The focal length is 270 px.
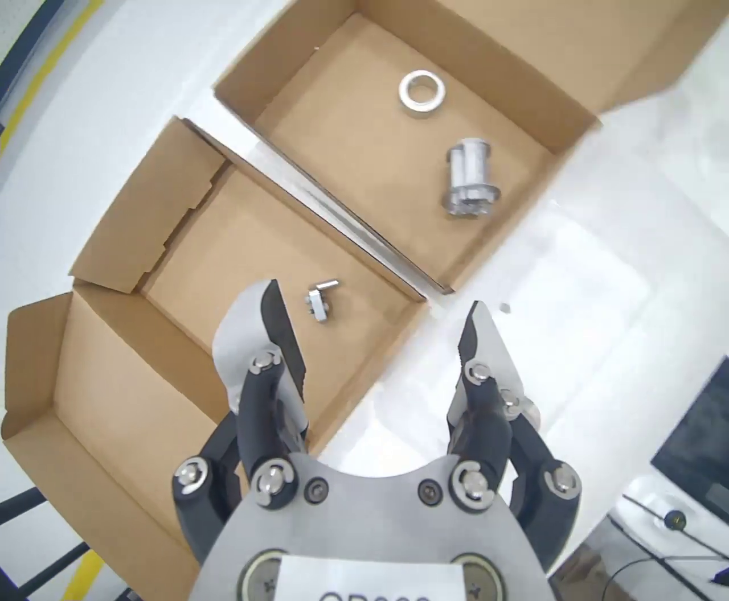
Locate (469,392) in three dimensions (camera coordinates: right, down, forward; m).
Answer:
(0.034, 0.029, 0.086)

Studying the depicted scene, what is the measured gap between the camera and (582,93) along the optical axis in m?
0.221

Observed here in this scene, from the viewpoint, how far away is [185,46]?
37.5 centimetres

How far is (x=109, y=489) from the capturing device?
317 mm

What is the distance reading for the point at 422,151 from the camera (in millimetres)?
305

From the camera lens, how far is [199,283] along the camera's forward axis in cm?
32.8

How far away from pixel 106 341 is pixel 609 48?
1.855ft

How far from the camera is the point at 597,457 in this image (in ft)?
0.936

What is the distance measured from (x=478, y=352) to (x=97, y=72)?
0.686 metres

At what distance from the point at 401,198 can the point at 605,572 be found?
3.852 ft

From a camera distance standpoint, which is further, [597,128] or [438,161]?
[438,161]

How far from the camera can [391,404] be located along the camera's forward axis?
0.311m

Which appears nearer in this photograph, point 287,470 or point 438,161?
point 287,470

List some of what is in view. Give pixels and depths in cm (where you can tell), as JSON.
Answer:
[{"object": "small bracket", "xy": [320, 299], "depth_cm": 29.6}, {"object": "ring", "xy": [422, 94]}, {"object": "flanged cylinder", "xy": [470, 176], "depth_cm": 25.7}]

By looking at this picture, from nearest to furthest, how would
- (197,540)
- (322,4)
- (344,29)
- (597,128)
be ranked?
(197,540) → (597,128) → (322,4) → (344,29)

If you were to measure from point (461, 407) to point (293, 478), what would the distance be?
55 millimetres

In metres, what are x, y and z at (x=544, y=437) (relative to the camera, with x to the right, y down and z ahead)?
(0.203, 0.150, 0.292)

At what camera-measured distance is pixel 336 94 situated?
31.4cm
